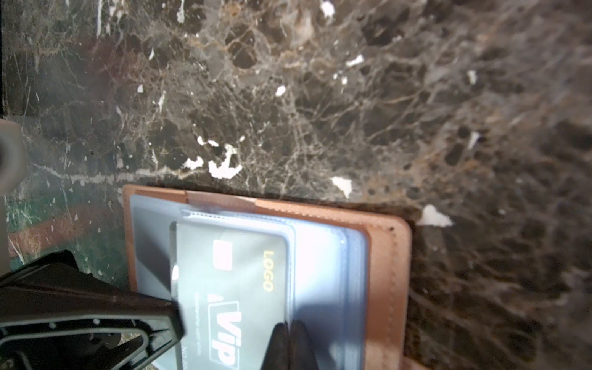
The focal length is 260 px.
**Which has the larger depth value, the point at (423, 4) or the point at (31, 254)?
A) the point at (423, 4)
B) the point at (31, 254)**
B)

**Pick the farther one: the point at (95, 1) or the point at (370, 152).
A) the point at (95, 1)
B) the point at (370, 152)**
A)

**How far apart are the point at (370, 152) and the point at (31, 254) in real space, point to point?
A) 84.7 cm
B) 42.1 cm
C) 170.4 cm
D) 342.7 cm**
B)

**How far does the point at (288, 288) lie from the point of view of this shot?
A) 20.1 cm
B) 9.3 cm**
B)

**Estimate the real-world distance between the point at (95, 1) and the point at (288, 288).
A) 30.9 cm
B) 21.1 cm
C) 14.3 cm
D) 45.5 cm**
B)

**What distance is the point at (397, 44) from the camera at?
A) 1.2 cm
B) 7.6 cm
C) 2.3 cm
D) 4.2 cm**
B)

**Give me the range from the camera to the point at (290, 276).
A) 9.2 cm
B) 20.0 cm**
A)

